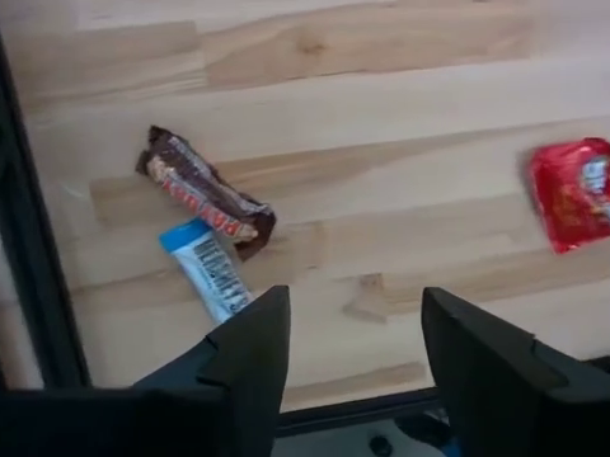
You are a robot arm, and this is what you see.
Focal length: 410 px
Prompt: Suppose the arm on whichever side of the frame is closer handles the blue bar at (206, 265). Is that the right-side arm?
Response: no

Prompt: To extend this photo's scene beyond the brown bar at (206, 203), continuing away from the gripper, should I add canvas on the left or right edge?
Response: left

